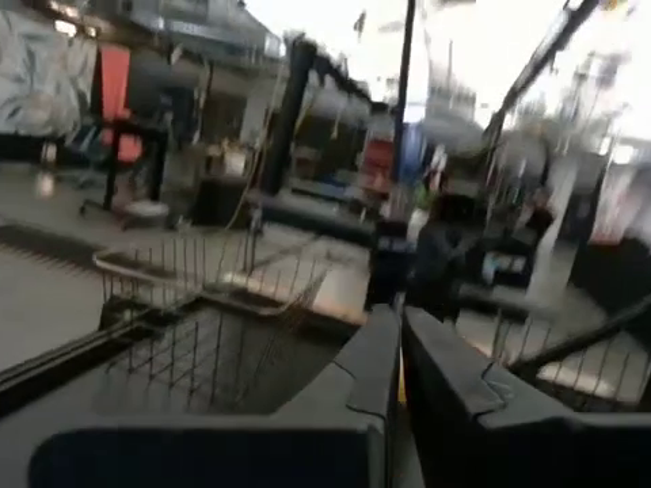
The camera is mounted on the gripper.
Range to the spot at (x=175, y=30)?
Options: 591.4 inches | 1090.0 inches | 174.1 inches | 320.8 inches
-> 174.1 inches
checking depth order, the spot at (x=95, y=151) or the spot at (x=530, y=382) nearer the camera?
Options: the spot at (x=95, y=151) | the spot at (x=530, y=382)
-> the spot at (x=530, y=382)
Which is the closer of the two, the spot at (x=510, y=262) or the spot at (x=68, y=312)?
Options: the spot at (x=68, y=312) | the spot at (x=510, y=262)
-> the spot at (x=510, y=262)
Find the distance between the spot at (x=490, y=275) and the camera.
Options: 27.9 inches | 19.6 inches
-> 19.6 inches
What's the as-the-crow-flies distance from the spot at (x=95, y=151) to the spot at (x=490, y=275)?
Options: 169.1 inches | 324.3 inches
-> 169.1 inches
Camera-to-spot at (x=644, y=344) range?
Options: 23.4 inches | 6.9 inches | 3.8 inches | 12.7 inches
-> 23.4 inches
